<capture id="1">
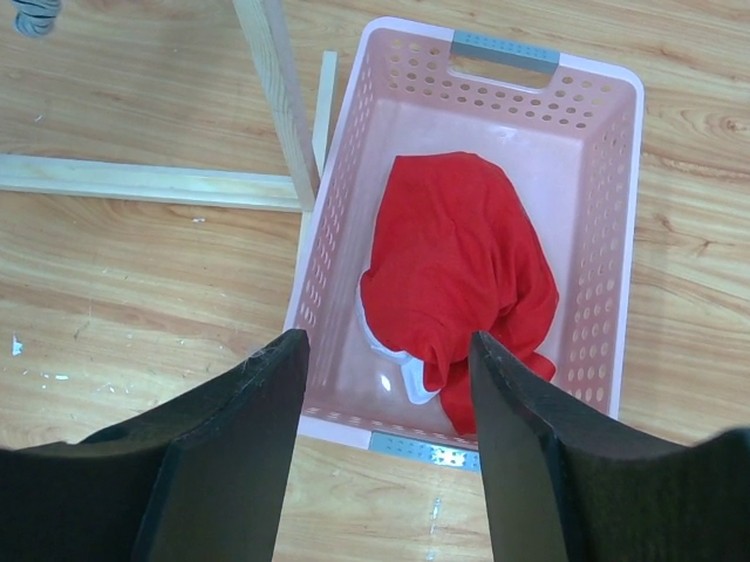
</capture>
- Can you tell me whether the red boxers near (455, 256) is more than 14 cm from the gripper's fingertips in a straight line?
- yes
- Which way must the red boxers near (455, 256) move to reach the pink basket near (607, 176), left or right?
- right
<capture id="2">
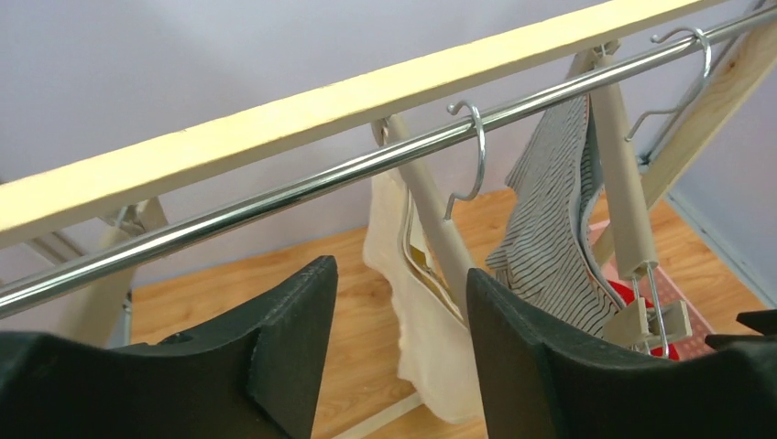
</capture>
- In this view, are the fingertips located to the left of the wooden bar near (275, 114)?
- no
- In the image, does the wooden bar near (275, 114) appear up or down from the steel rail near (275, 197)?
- up
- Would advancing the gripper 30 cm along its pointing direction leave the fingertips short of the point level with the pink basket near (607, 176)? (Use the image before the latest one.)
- no
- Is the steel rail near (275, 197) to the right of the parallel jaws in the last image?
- no
